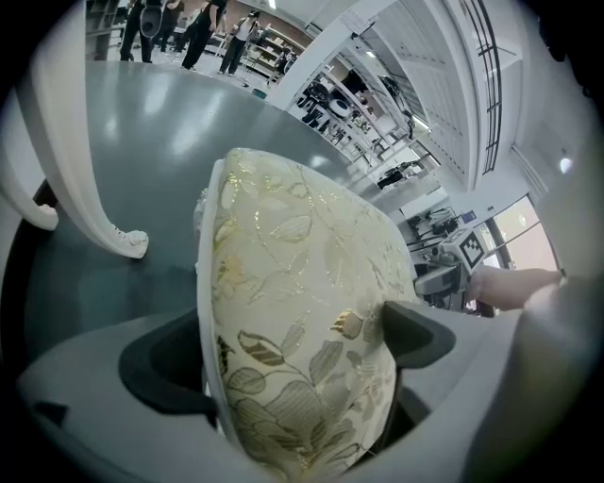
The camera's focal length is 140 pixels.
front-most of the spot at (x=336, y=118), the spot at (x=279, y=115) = The spot at (x=279, y=115).
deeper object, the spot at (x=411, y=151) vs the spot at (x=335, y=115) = The spot at (x=411, y=151).
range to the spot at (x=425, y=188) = 382 centimetres.
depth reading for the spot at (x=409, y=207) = 432 centimetres.
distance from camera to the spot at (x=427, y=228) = 404 centimetres.
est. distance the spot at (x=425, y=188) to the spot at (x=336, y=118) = 435 centimetres.
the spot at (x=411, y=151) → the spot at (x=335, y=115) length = 524 centimetres.
